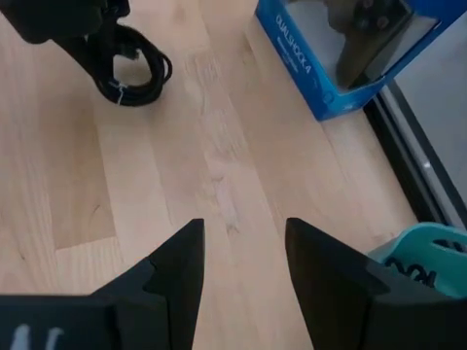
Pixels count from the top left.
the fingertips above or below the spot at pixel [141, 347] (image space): above
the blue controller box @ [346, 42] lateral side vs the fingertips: right
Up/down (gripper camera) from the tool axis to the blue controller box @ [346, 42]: up
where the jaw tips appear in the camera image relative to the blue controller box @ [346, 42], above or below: below
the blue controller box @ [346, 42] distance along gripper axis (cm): 22
